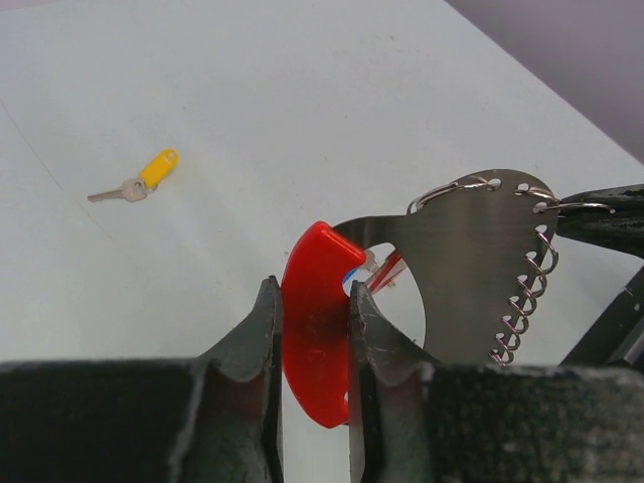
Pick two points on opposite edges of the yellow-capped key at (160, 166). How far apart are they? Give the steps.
Physical size ≈ 4.5 cm
Endpoints: (144, 183), (176, 151)
Size in pixels = √((176 − 144)² + (183 − 151)²) = 45 px
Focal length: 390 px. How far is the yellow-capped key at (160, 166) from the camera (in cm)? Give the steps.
Distance = focal length × physical size / size in pixels = 390 × 4.5 / 45 = 39.0 cm
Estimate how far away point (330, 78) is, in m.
0.523
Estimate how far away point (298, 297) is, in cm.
12.8
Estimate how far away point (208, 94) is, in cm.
46.9
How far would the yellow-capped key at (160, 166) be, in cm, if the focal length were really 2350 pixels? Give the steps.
Distance = focal length × physical size / size in pixels = 2350 × 4.5 / 45 = 235.0 cm
